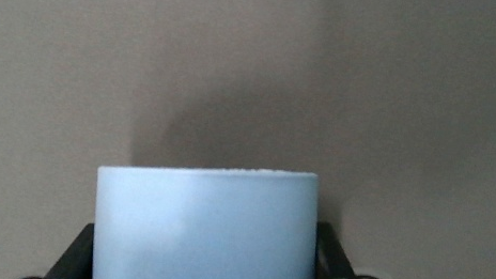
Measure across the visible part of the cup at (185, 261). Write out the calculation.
Real size ≈ 6.5 cm
Edge pixels: (93, 259), (313, 264)
Size in the image = √((313 - 93)² + (264 - 259)²) = 220 px
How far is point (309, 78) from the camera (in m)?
0.18
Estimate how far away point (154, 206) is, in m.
0.11
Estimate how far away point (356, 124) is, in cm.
17.9
